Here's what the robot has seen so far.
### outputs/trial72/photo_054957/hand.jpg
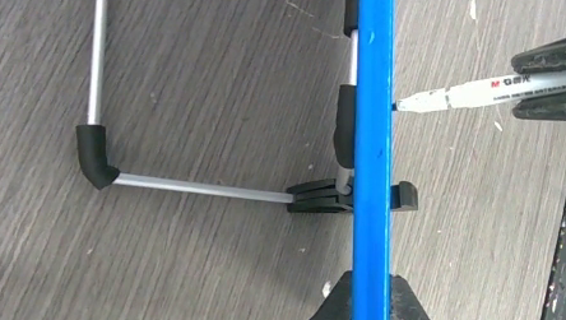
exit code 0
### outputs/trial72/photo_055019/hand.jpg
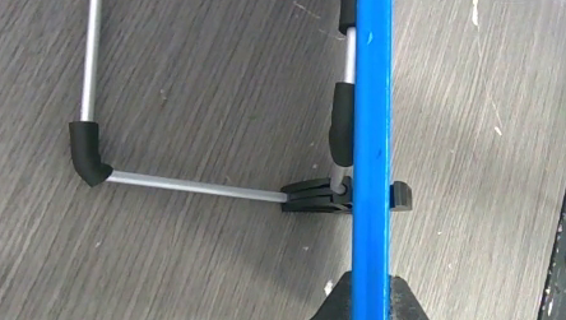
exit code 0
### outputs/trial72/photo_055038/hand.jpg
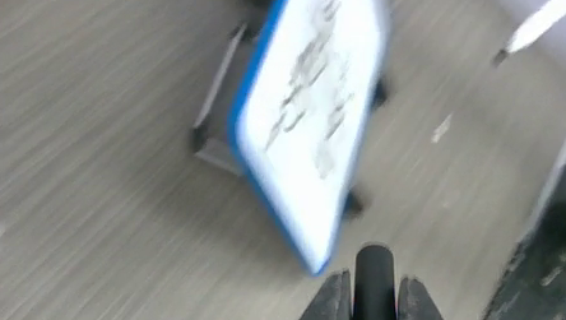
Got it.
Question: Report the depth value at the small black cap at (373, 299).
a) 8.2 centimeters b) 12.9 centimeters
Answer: b) 12.9 centimeters

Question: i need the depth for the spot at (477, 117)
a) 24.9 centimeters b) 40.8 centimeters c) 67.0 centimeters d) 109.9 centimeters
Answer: c) 67.0 centimeters

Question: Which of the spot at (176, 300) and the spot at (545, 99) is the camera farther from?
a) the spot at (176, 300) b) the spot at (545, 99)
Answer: b) the spot at (545, 99)

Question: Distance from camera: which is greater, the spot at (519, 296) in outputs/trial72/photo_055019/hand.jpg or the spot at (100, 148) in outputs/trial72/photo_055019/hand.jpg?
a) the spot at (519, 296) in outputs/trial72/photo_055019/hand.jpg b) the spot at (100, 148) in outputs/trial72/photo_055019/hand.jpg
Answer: a) the spot at (519, 296) in outputs/trial72/photo_055019/hand.jpg

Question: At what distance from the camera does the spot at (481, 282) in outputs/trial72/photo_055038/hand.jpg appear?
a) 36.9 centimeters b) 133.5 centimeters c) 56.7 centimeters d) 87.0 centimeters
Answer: c) 56.7 centimeters

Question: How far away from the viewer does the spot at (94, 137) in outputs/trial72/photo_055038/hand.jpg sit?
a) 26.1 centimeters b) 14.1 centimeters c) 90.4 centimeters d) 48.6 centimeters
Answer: d) 48.6 centimeters

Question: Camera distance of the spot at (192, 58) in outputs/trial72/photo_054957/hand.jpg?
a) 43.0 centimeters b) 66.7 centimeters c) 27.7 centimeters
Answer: c) 27.7 centimeters

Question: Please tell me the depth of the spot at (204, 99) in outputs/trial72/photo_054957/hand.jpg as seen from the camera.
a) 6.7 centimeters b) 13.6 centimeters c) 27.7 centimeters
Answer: c) 27.7 centimeters

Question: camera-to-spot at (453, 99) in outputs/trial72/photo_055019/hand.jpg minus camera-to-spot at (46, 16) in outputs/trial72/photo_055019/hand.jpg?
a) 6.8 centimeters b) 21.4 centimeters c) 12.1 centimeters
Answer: c) 12.1 centimeters

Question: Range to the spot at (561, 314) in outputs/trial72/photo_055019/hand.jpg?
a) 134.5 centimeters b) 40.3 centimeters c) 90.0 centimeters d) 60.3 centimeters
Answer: b) 40.3 centimeters

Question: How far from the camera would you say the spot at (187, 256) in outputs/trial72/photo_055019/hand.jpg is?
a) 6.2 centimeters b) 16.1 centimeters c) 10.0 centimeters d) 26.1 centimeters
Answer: d) 26.1 centimeters

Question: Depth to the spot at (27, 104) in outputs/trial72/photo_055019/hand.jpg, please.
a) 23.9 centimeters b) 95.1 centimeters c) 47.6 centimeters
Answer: a) 23.9 centimeters

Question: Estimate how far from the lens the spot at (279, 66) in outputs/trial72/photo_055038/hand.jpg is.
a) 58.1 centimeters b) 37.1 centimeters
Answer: b) 37.1 centimeters

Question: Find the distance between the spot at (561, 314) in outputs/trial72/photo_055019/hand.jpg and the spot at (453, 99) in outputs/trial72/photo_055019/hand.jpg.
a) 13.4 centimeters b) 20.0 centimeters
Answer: b) 20.0 centimeters

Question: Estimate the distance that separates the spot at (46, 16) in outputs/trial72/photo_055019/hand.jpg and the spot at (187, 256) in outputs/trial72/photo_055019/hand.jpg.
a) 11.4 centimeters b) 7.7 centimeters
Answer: a) 11.4 centimeters

